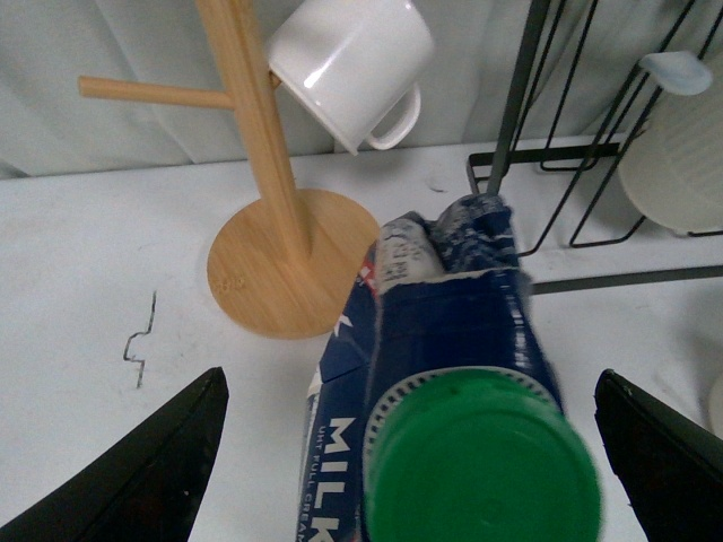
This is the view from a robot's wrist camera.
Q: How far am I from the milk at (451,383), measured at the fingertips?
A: approx 4.6 centimetres
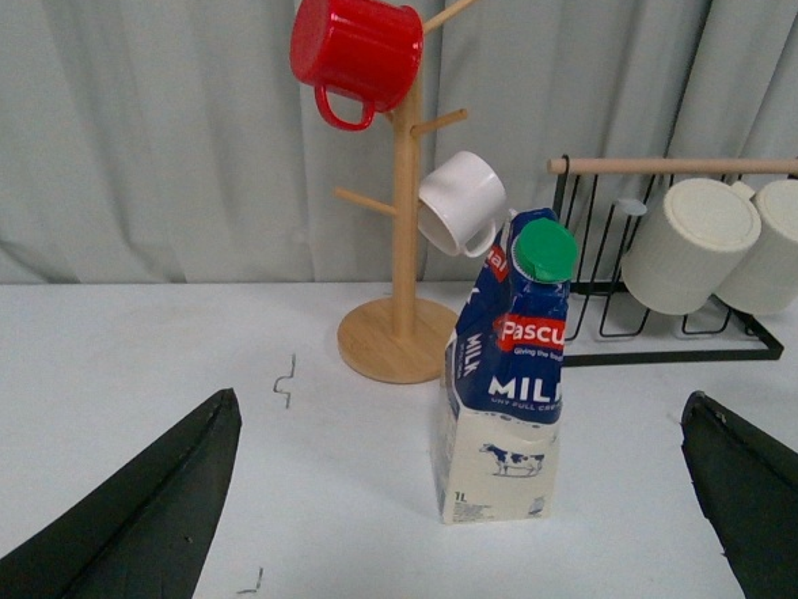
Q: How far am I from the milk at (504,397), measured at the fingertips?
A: approx 19.3 centimetres
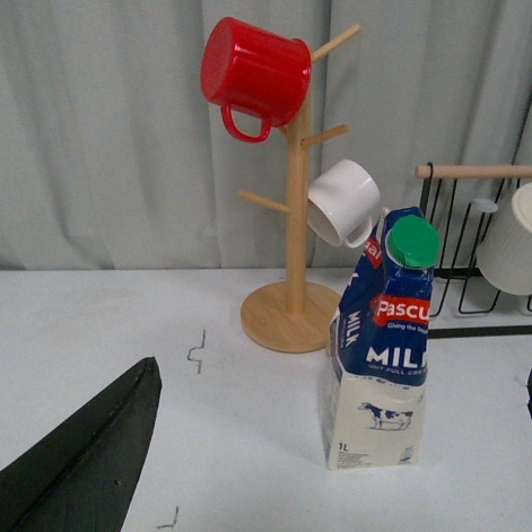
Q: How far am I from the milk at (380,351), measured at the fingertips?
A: approx 18.8 centimetres
